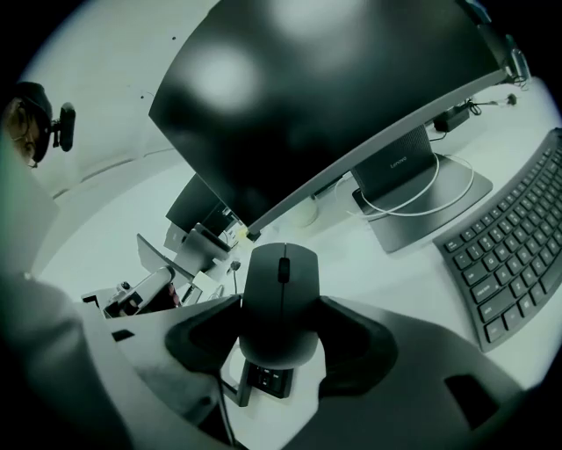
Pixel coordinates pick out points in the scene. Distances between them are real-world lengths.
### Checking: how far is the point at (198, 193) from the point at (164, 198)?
approximately 204.4 cm

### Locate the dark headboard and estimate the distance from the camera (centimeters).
The camera can't see the dark headboard from here.

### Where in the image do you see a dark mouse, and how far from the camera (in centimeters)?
(280, 303), 9.4 cm

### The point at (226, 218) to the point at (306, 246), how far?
approximately 64.4 cm

